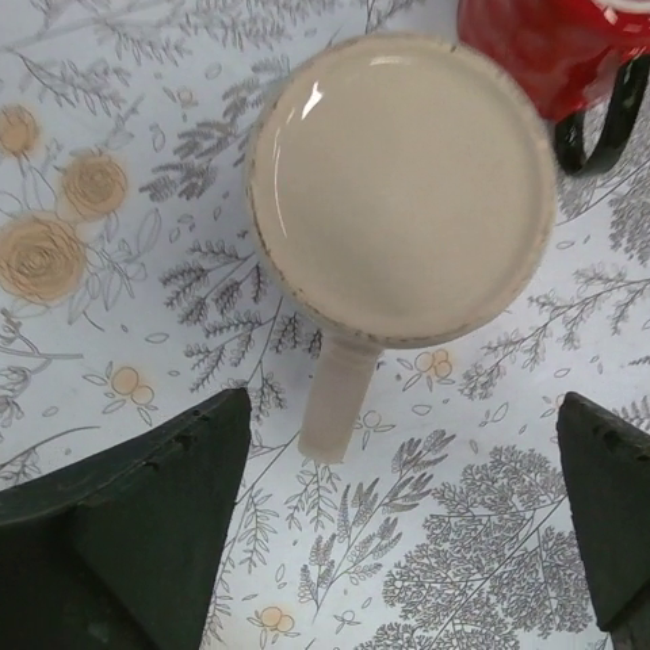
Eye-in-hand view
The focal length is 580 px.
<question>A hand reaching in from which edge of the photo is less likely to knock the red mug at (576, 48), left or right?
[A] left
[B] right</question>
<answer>[A]</answer>
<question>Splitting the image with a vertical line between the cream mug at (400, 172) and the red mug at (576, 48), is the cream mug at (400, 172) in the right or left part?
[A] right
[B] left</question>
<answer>[B]</answer>
